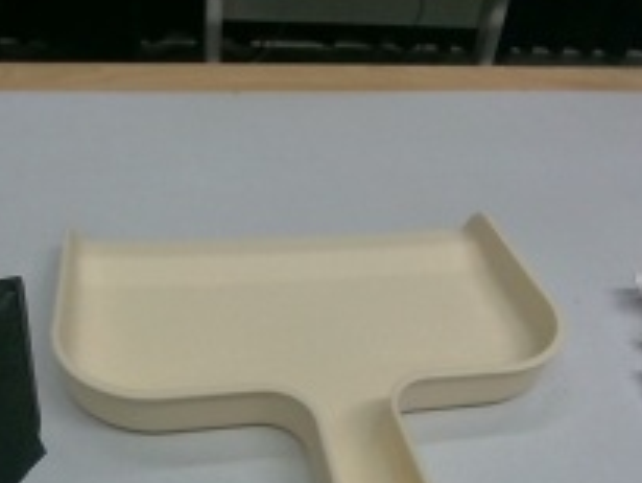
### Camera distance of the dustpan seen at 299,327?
24.9 centimetres or so.

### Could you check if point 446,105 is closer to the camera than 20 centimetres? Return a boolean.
false

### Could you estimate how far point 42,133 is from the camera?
Maybe 35.1 centimetres.

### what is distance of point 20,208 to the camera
29.5 centimetres, roughly.

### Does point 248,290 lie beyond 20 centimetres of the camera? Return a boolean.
true

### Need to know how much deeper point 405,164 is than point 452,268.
Roughly 7.9 centimetres.

